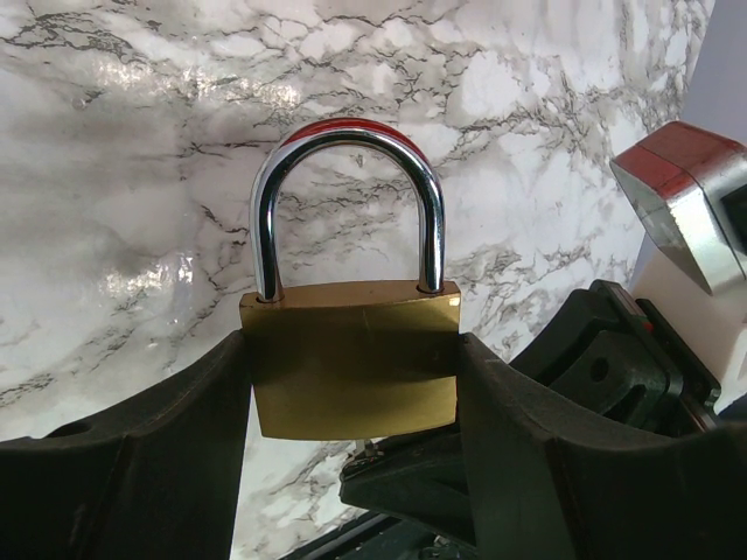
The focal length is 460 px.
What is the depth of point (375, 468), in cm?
17.9
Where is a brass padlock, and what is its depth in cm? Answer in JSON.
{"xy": [354, 361], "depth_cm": 13.9}
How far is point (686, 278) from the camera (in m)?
0.148
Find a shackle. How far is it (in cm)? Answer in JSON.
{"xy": [328, 133], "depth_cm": 11.7}
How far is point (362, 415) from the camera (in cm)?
14.8
